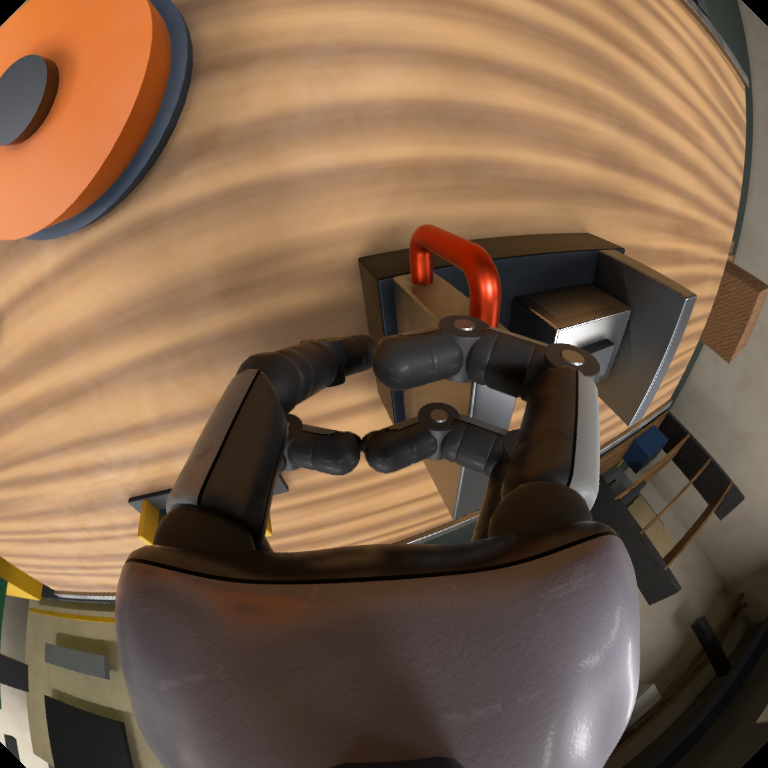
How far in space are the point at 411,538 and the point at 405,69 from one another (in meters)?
0.631

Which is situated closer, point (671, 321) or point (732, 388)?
point (671, 321)

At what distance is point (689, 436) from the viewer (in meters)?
2.599

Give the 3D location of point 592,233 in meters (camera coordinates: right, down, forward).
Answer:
(0.216, -0.156, 0.252)

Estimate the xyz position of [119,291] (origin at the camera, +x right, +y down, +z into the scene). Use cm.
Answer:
(-18.5, -6.5, 16.0)

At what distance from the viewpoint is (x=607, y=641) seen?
0.071 ft

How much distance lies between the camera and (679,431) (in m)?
2.757

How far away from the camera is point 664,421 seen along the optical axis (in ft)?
9.829

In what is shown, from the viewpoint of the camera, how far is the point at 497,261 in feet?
0.615

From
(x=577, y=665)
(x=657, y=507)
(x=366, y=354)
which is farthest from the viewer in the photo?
(x=657, y=507)

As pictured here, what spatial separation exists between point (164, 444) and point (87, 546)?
34.8 cm

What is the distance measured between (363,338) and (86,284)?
210 millimetres

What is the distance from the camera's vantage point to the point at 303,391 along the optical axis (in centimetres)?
8.8

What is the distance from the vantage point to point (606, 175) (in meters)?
0.212

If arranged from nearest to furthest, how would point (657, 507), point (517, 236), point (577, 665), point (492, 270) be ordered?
point (577, 665) < point (492, 270) < point (517, 236) < point (657, 507)

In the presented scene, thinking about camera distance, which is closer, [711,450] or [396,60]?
[396,60]

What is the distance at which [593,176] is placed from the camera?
21.1cm

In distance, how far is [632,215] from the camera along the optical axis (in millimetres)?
250

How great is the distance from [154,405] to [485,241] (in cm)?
30.4

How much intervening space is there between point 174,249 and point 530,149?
0.274m

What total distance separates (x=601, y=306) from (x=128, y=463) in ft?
1.481

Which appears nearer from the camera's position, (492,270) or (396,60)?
(492,270)

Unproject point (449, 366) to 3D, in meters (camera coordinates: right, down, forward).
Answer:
(0.019, -0.005, 0.089)
